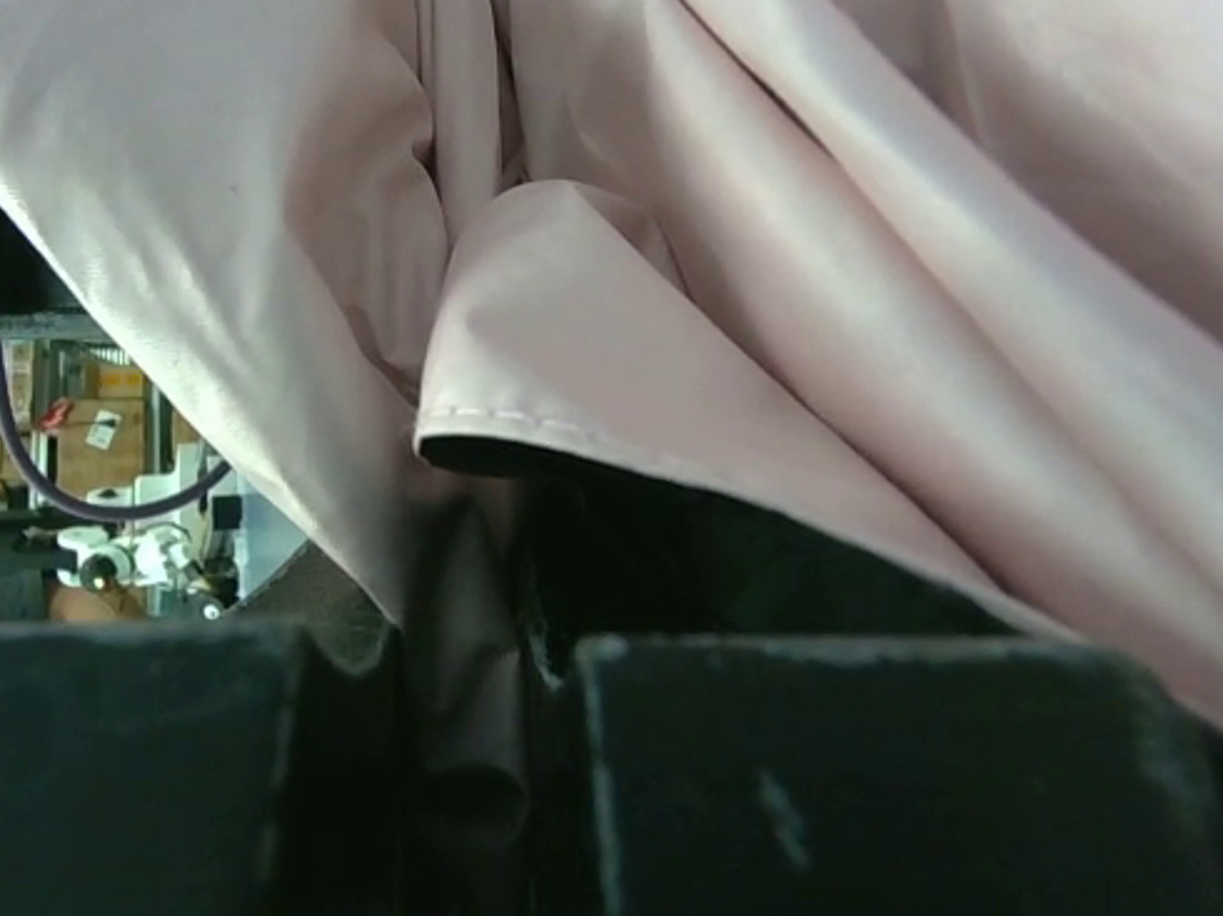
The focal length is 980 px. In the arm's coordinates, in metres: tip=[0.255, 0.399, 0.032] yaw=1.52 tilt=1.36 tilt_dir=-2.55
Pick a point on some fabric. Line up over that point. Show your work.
Fabric: at (804, 158)
Spot straight below the gripper: (626, 431)
Offset right in the image ≈ 0.057 m
Offset up in the image ≈ 0.034 m
Image right, in the arm's axes = (cos(yaw), sin(yaw)) = (cos(1.52), sin(1.52)) = (0.051, 0.999)
Image up, in the arm's axes = (-sin(yaw), cos(yaw)) = (-0.999, 0.051)
Move = offset right * image right + offset up * image up = 0.057 * (0.051, 0.999) + 0.034 * (-0.999, 0.051) = (-0.031, 0.059) m
Goal = tip + move = (0.255, 0.399) + (-0.031, 0.059) = (0.224, 0.458) m
Length of the move = sqrt((-0.031)^2 + 0.059^2) = 0.067 m
Lined up before the move (within 0.02 m)? 0.067 >= 0.02, so no
